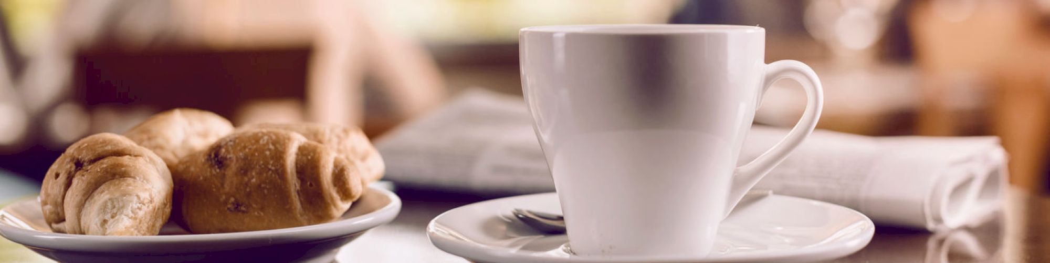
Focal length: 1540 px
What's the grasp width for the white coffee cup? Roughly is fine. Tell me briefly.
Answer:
The white coffee cup is approximately 9cm in width.
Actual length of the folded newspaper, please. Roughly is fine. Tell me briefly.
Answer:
A ruler laid along the folded newspaper would read about 29cm.
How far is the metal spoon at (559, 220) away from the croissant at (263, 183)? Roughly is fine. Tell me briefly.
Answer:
The 3D distance between the metal spoon at (559, 220) and the croissant at (263, 183) comes to 11cm.
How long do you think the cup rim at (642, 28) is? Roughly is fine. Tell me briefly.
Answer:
Based on the photo, the length of the cup rim at (642, 28) is estimated at 8cm.
